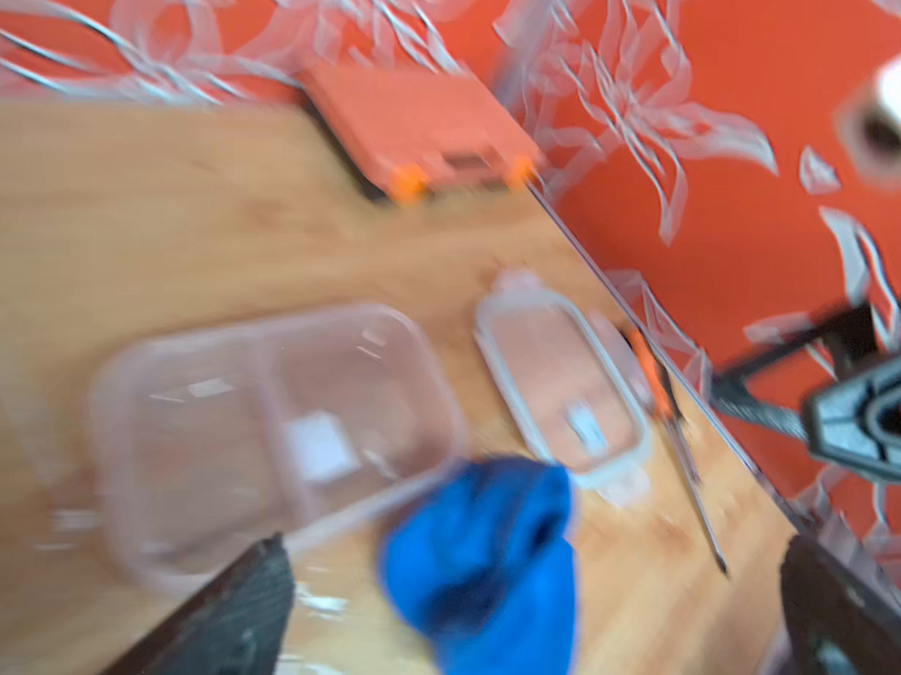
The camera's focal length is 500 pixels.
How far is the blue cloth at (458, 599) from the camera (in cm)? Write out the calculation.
Physical span ~ 12.2 cm
Endpoints: (393, 602), (574, 595)
Span in pixels = sqrt((574 - 393)**2 + (602 - 595)**2) = 181 px
Distance from the camera = focal length * physical span / span in pixels = 500 * 12.2 / 181 = 33.7 cm
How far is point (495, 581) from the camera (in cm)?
32.1
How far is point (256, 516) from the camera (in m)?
0.322
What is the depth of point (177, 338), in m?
0.367
